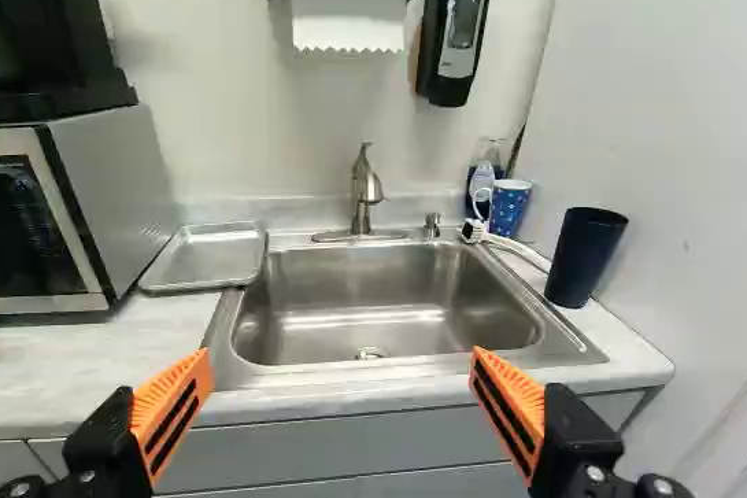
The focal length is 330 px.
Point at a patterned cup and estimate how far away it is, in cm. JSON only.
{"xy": [509, 210], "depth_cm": 80.0}
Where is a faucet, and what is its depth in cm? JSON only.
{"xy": [365, 195], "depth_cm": 61.9}
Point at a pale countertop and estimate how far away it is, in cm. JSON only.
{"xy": [56, 371], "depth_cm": 48.4}
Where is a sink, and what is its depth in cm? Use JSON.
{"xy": [388, 302], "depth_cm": 90.7}
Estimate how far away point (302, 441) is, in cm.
47.6
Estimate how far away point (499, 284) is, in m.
0.692
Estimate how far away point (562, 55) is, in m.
0.680
